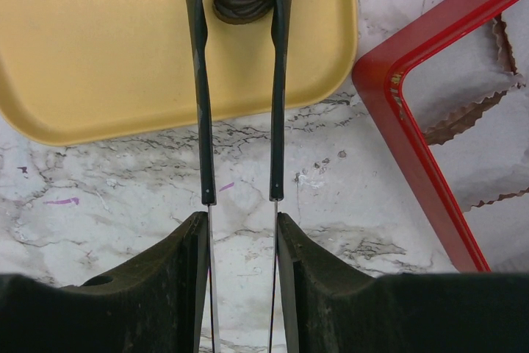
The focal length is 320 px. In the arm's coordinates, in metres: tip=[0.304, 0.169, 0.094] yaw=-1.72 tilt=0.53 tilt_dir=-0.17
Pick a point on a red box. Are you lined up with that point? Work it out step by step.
Red box: pixel (443, 25)
Where the gripper would land: (245, 167)
Error right in the image ~ 0.096 m
Error up in the image ~ 0.085 m
Image right, in the arm's axes = (cos(yaw), sin(yaw)) = (cos(-1.72), sin(-1.72)) = (-0.149, -0.989)
Image up, in the arm's axes = (-sin(yaw), cos(yaw)) = (0.989, -0.149)
Move = error right * image right + error up * image up = 0.096 * (-0.149, -0.989) + 0.085 * (0.989, -0.149) = (0.070, -0.108) m
New position = tip + move = (0.304, 0.169) + (0.070, -0.108) = (0.374, 0.061) m
Distance to move = sqrt(0.070**2 + (-0.108)**2) = 0.129 m
Lined up (within 0.02 m)? 0.129 >= 0.02, so no
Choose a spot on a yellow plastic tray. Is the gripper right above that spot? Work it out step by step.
Yellow plastic tray: pixel (84, 62)
Where the gripper would land: (245, 167)
Error right in the image ~ -0.098 m
Error up in the image ~ 0.071 m
Image right, in the arm's axes = (cos(yaw), sin(yaw)) = (cos(-1.72), sin(-1.72)) = (-0.149, -0.989)
Image up, in the arm's axes = (-sin(yaw), cos(yaw)) = (0.989, -0.149)
Move = error right * image right + error up * image up = -0.098 * (-0.149, -0.989) + 0.071 * (0.989, -0.149) = (0.085, 0.086) m
New position = tip + move = (0.304, 0.169) + (0.085, 0.086) = (0.389, 0.255) m
Distance to move = sqrt(0.085**2 + 0.086**2) = 0.121 m
Lined up (within 0.02 m)? 0.121 >= 0.02, so no
